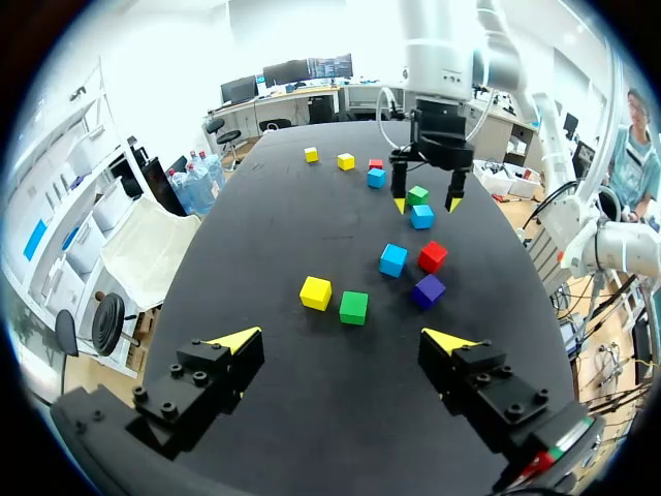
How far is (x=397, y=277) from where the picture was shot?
30.3 cm

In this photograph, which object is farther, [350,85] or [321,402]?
[350,85]

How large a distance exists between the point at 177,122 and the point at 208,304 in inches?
106.53

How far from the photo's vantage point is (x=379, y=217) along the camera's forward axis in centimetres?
38.7

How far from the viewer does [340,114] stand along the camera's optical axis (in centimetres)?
216.2

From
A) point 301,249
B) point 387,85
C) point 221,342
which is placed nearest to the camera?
point 221,342

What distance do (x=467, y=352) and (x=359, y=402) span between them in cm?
18.4

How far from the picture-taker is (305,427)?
0.591 ft

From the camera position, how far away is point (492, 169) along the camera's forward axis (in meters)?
1.60

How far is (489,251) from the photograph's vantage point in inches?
12.55

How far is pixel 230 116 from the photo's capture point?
2592 mm

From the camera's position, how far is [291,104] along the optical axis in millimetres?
2529

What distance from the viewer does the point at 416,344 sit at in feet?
0.78

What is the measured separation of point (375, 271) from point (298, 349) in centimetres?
15.3

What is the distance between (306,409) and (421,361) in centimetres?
17.2

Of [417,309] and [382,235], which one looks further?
[382,235]

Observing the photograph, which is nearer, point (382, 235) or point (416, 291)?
point (416, 291)

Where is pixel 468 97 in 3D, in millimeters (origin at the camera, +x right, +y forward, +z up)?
(165, 190, 200)

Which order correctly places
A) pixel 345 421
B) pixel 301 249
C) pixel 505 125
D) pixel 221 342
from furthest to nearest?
1. pixel 505 125
2. pixel 301 249
3. pixel 345 421
4. pixel 221 342

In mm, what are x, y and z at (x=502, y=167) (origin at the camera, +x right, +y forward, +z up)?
(1623, 1608, 850)

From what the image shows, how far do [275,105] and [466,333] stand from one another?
3.39 meters

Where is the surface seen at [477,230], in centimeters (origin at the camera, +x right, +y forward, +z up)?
(26.0, 35.2, 4.1)

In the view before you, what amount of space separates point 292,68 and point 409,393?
3.24 metres
